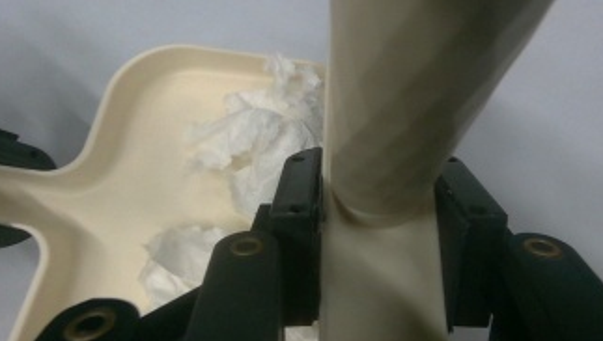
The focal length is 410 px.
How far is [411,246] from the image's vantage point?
0.083m

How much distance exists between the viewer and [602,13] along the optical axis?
19.7 centimetres

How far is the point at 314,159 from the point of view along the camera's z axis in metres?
0.108

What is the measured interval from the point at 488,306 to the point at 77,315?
7.0 centimetres

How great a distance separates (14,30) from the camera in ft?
0.936

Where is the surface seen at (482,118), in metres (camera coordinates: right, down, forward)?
(0.088, -0.025, 0.190)

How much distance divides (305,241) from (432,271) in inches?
1.03

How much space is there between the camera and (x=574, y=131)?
17.8cm

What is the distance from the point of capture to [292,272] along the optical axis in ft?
0.264

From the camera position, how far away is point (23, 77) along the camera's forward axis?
26.6 centimetres

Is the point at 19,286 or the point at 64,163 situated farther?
the point at 64,163

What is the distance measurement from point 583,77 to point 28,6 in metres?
0.350

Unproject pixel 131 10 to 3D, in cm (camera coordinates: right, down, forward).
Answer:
(-10.9, -10.4, 26.7)

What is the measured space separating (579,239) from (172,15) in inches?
9.91

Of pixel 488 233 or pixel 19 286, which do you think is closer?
pixel 488 233

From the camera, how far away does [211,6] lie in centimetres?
25.2
